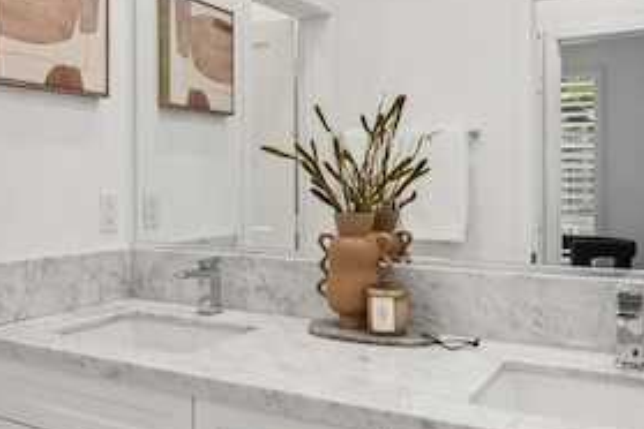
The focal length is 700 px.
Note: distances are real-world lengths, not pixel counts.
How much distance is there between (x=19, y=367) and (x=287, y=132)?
2.88 ft

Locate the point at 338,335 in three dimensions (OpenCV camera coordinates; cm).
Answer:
(3, 27, 156)

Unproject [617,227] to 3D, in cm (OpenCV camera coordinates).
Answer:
(60, 3, 150)

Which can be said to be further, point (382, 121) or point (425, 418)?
point (382, 121)

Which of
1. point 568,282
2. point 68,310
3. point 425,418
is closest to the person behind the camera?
point 425,418

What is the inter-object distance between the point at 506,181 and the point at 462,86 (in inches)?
9.4

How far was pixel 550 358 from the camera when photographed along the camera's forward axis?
55.4 inches

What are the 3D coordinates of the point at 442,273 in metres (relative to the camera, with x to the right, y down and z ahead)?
(0.27, 0.14, 1.63)

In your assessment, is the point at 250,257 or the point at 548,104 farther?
the point at 250,257

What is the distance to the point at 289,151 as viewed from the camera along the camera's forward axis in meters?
1.86

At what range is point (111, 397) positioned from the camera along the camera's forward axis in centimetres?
135

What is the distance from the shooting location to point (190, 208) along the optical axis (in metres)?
2.02

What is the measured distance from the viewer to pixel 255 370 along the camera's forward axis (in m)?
1.29

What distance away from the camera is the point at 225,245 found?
1.97 m

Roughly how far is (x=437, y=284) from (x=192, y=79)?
92 centimetres

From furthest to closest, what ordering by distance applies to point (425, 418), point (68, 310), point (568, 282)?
1. point (68, 310)
2. point (568, 282)
3. point (425, 418)

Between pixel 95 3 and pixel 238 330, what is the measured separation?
0.98m

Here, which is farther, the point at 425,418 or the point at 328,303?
the point at 328,303

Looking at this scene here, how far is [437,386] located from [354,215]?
0.53 metres

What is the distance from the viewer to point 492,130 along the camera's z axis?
1.62 m

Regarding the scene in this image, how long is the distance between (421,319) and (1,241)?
102 centimetres

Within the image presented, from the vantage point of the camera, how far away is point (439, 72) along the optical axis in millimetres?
1670

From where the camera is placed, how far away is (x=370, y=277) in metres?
1.59
